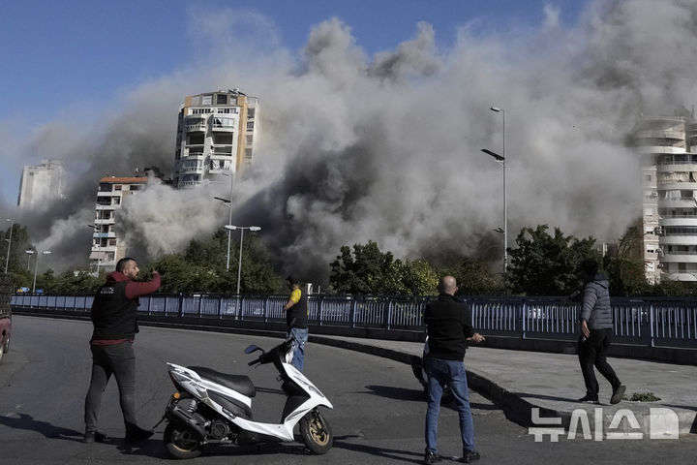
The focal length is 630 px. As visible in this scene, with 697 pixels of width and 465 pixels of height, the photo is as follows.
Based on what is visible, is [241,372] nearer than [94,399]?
No

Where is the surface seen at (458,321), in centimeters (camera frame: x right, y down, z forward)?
(88, 71, 502)

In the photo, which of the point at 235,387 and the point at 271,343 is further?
the point at 271,343

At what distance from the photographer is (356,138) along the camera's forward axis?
68938mm

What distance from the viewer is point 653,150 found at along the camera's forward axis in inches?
2918

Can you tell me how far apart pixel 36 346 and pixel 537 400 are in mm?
12944

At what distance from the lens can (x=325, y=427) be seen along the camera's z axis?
5.25 m

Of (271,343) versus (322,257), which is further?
(322,257)

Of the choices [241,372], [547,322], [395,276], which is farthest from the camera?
[395,276]

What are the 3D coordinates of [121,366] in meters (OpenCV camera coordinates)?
(-1.98, 1.17, 5.47)

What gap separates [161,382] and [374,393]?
3.22 m

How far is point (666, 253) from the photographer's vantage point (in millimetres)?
75562

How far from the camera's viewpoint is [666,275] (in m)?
74.1

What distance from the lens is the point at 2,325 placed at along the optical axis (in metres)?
11.2

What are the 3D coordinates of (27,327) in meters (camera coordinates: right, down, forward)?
(-11.79, 3.50, 23.09)

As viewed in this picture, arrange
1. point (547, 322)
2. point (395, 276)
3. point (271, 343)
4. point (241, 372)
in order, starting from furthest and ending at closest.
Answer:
1. point (395, 276)
2. point (271, 343)
3. point (547, 322)
4. point (241, 372)

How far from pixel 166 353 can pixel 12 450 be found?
28.9 ft

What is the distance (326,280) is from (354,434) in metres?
64.0

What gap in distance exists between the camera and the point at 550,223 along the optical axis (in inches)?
2397

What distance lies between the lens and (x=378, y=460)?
4.96 metres

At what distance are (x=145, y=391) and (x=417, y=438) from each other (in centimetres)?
420

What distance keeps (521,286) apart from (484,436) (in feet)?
122

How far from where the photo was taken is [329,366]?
1202cm
